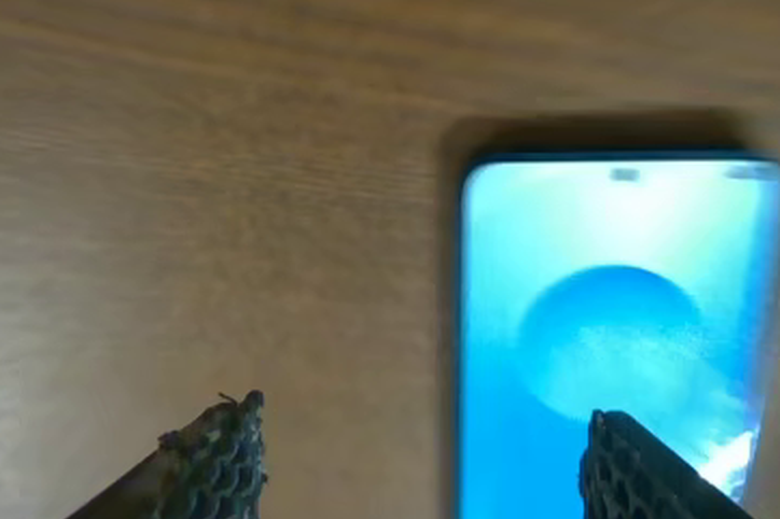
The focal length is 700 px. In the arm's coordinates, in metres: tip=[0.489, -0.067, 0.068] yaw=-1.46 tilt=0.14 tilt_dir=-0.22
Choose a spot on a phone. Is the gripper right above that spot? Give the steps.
Phone: pixel (621, 246)
Spot straight below the gripper: (416, 239)
Error right in the picture ≈ 0.047 m
Error up in the picture ≈ 0.001 m
Picture right, in the arm's axes = (cos(yaw), sin(yaw)) = (cos(-1.46), sin(-1.46)) = (0.111, -0.994)
Picture up, in the arm's axes = (-sin(yaw), cos(yaw)) = (0.994, 0.111)
Move = error right · picture right + error up · picture up = 0.047 · (0.111, -0.994) + 0.001 · (0.994, 0.111) = (0.006, -0.047) m
New position = tip + move = (0.489, -0.067) + (0.006, -0.047) = (0.495, -0.114) m
Length of the move = √(0.006² + (-0.047)²) = 0.047 m
Lined up (within 0.02 m)? 0.047 ≥ 0.02, so no
